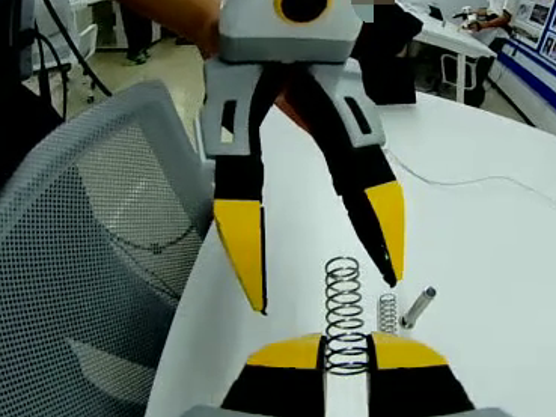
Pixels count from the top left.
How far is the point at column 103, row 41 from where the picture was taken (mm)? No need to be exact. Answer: Around 3105 millimetres.
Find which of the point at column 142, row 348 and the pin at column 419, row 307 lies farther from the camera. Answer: The point at column 142, row 348.
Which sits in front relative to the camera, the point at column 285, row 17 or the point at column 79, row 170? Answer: The point at column 285, row 17.
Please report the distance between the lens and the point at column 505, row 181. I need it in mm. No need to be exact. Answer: Around 463 millimetres.
